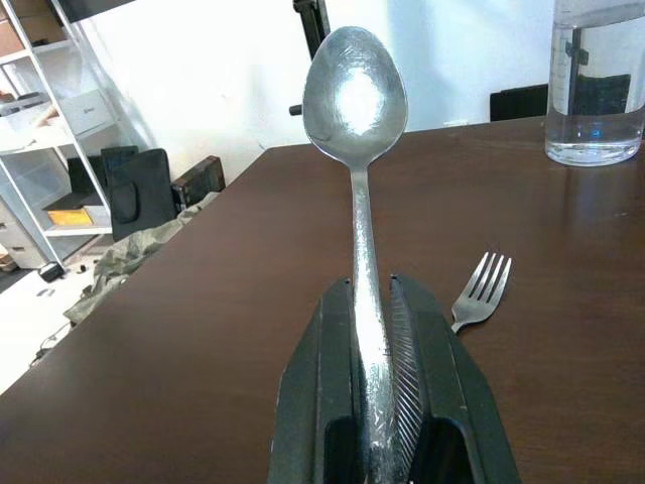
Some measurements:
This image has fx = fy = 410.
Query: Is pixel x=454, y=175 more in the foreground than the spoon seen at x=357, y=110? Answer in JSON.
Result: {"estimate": false}
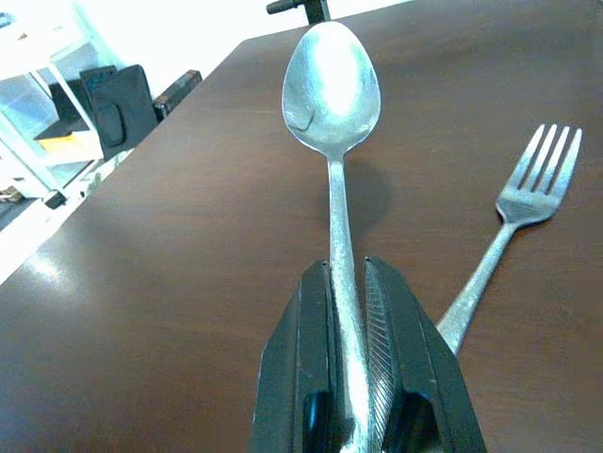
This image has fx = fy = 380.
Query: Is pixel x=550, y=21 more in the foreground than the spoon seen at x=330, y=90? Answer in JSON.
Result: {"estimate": false}
